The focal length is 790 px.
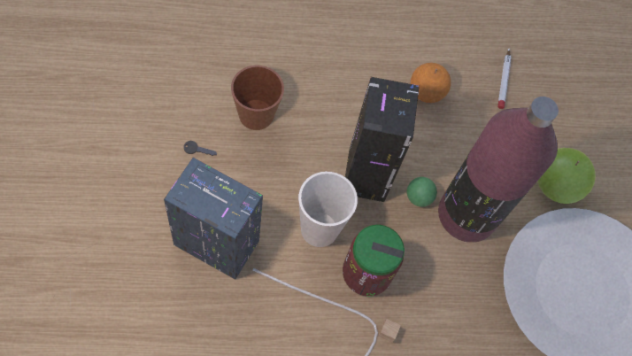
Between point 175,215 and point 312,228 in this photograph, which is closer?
point 175,215

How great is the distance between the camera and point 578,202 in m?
1.156

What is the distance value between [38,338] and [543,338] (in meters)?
0.658

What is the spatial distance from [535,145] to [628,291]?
1.163 ft

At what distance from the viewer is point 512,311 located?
106.0 cm

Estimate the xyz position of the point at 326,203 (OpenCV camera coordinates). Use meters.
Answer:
(0.014, 0.035, 1.080)

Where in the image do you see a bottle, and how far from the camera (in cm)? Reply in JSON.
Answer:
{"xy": [499, 170], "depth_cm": 91.2}

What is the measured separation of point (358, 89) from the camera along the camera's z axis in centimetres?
119.9

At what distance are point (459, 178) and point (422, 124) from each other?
0.187 metres

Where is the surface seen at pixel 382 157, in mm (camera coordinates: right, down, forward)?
(85, -26, 999)

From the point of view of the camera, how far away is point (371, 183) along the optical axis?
1.077m

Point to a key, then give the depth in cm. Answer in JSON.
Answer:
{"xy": [195, 149], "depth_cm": 112.9}

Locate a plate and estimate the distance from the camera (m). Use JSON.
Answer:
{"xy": [586, 290], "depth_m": 1.096}

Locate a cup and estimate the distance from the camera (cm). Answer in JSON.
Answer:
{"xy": [325, 206], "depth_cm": 109.0}

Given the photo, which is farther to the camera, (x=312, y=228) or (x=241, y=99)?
(x=241, y=99)

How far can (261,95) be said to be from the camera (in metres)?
1.160

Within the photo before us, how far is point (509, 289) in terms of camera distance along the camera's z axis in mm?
1074

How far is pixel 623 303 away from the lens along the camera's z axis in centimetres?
109.4

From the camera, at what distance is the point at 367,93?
967mm

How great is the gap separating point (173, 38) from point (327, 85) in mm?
248
